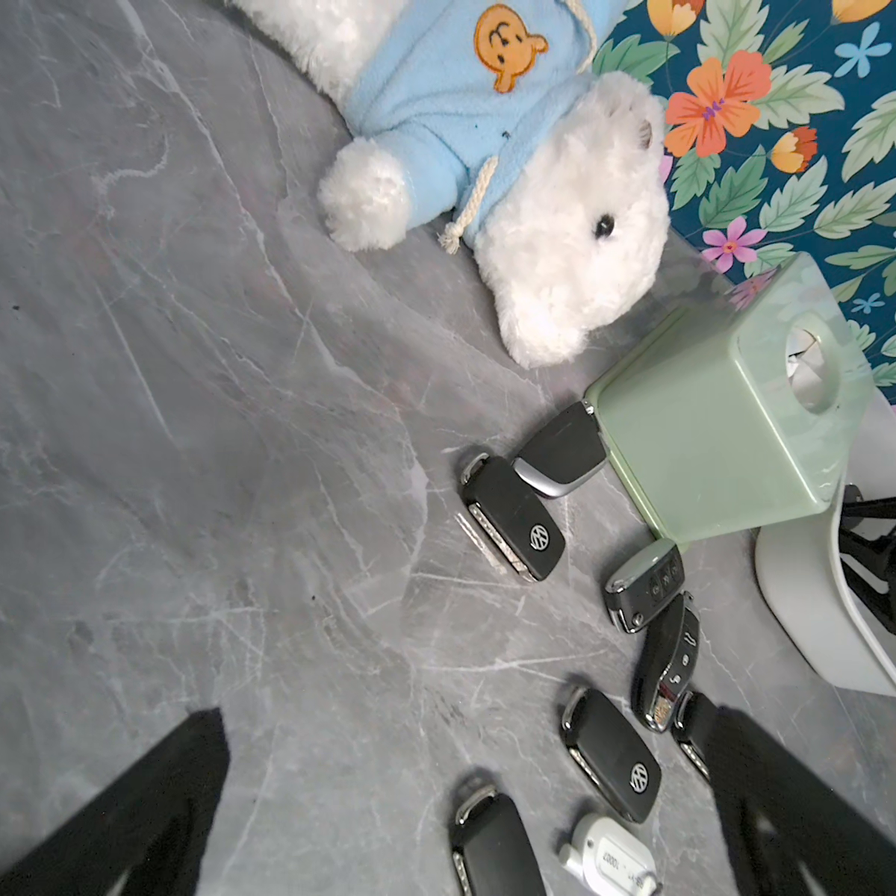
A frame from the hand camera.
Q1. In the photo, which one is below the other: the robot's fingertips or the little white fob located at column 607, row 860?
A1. the little white fob located at column 607, row 860

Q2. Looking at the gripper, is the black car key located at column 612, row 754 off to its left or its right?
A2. right

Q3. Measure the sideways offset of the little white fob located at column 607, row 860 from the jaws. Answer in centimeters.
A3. right: 6.3 centimeters

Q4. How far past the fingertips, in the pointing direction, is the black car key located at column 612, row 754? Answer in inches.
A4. 3.9 inches

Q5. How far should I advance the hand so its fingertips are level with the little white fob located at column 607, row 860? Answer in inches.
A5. 2.7 inches

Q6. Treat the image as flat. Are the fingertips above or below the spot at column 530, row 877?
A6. above

